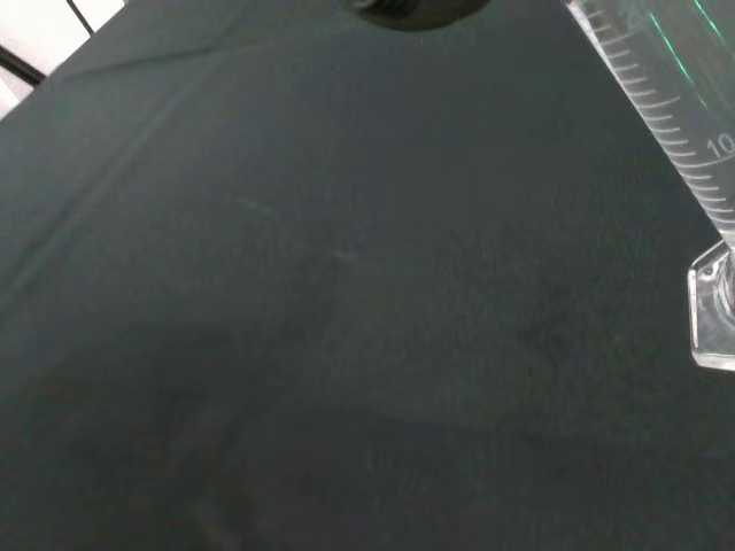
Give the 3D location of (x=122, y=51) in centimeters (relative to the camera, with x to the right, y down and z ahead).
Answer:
(-24.7, -22.6, 70.6)

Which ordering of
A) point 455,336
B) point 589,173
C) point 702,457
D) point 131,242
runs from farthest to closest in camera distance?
point 131,242 → point 589,173 → point 455,336 → point 702,457

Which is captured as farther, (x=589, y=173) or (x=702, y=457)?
(x=589, y=173)

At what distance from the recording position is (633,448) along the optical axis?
0.776ft

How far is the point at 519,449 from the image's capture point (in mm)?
251

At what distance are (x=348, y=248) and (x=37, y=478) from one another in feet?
0.603

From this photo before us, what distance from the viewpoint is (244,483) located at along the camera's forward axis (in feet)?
0.935

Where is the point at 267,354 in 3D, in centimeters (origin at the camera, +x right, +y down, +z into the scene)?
(-4.9, 3.7, 33.1)

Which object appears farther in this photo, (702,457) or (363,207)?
(363,207)

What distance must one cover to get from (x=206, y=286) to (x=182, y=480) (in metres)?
0.120

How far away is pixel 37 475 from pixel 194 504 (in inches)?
3.78

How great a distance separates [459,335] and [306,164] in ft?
0.603

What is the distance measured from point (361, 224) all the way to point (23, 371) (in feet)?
0.673

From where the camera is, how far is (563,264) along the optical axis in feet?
0.992

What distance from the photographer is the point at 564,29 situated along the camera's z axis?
431 millimetres

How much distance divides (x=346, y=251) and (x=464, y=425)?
12.8cm

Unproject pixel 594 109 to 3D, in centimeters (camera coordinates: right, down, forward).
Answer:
(11.6, -8.7, 36.7)

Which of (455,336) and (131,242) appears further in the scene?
(131,242)

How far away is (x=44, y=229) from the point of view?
50.2 centimetres

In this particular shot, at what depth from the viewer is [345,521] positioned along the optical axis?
257mm

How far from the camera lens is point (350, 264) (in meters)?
0.354

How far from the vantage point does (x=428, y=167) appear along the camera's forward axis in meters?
0.386

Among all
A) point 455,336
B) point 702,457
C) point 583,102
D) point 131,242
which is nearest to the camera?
point 702,457
